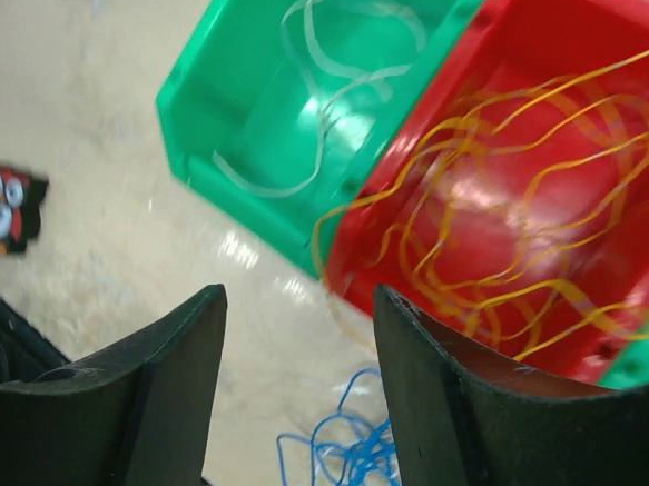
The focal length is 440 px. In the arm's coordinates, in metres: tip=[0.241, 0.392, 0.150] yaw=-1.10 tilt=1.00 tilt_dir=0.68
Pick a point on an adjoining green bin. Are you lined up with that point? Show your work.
Adjoining green bin: at (239, 112)
Spot straight below the gripper: (352, 289)
Gap right in the image ≈ -0.077 m
Gap up in the image ≈ 0.114 m
Image right, in the arm's axes = (cos(yaw), sin(yaw)) = (cos(-1.10), sin(-1.10)) = (0.454, -0.891)
Image up, in the arm's axes = (-sin(yaw), cos(yaw)) = (0.891, 0.454)
Move = gap right × image right + gap up × image up = -0.077 × (0.454, -0.891) + 0.114 × (0.891, 0.454) = (0.067, 0.120) m
New position = tip + move = (0.241, 0.392) + (0.067, 0.120) = (0.308, 0.512) m
Length of the move = √(0.067² + 0.120²) = 0.137 m
Lined up (within 0.02 m)? 0.137 ≥ 0.02, so no
